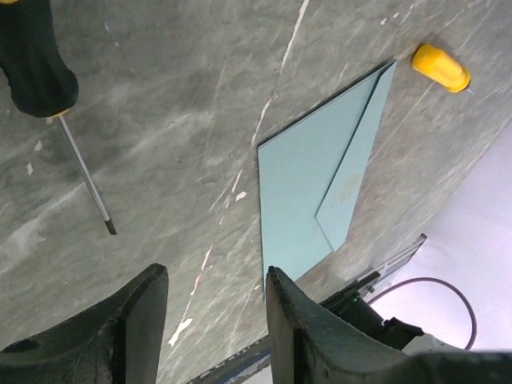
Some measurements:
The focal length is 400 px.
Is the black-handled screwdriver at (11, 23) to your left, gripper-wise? Yep.
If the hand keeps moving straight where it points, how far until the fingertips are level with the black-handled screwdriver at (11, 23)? 0.9 cm.
